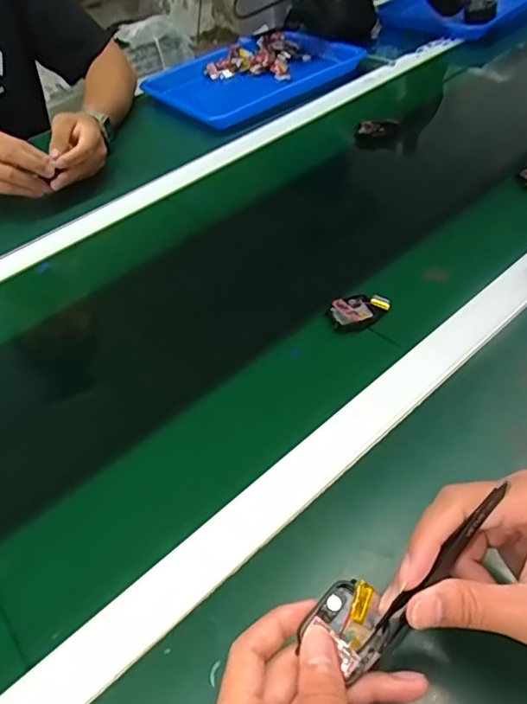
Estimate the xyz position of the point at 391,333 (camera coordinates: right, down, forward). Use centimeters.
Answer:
(12.0, -1.7, 49.4)

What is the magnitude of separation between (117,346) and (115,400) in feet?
0.405

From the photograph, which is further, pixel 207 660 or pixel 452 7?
pixel 452 7

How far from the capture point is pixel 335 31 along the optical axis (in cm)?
97.4

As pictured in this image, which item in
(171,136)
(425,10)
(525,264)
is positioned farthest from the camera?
(425,10)

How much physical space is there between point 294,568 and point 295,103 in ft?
2.499

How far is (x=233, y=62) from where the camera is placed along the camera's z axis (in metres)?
0.951

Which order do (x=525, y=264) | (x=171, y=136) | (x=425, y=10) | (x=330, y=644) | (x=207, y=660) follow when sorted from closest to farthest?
(x=330, y=644)
(x=207, y=660)
(x=525, y=264)
(x=171, y=136)
(x=425, y=10)

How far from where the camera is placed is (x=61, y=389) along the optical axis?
3.579 ft

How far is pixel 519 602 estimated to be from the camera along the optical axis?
24.6cm

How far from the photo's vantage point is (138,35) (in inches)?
80.02

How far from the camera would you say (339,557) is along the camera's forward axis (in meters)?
0.356

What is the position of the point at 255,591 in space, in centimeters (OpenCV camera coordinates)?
(-0.5, 15.7, 34.6)

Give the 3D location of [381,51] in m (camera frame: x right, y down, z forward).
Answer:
(0.212, -0.540, 0.950)

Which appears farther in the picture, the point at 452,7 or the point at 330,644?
the point at 452,7

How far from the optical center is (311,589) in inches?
13.62

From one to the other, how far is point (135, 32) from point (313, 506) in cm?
218.3

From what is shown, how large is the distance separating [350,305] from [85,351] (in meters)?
0.745

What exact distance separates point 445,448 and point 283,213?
0.777 metres

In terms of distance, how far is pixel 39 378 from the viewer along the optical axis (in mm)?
1039

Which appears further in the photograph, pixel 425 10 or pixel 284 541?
pixel 425 10

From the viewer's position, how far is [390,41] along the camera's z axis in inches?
40.69

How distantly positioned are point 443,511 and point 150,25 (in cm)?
227.7
